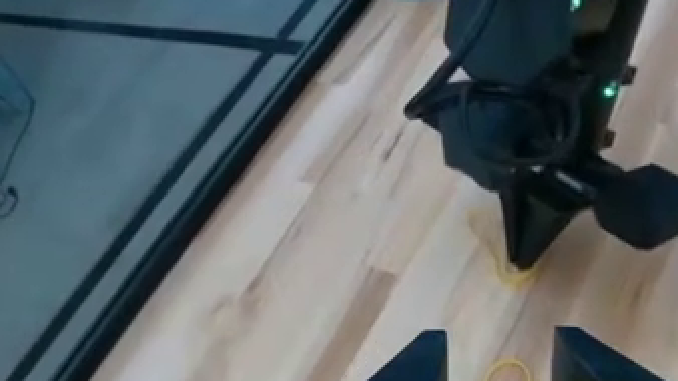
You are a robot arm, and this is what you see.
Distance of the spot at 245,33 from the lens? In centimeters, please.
257.8 cm or so.

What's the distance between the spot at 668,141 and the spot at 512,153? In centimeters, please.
Approximately 18.4 cm.

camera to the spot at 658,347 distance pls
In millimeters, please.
I'd estimate 357 mm.

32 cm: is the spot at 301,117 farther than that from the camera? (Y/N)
Y.

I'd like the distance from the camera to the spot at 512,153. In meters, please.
Its depth is about 0.333 m.

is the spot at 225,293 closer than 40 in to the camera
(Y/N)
Y.

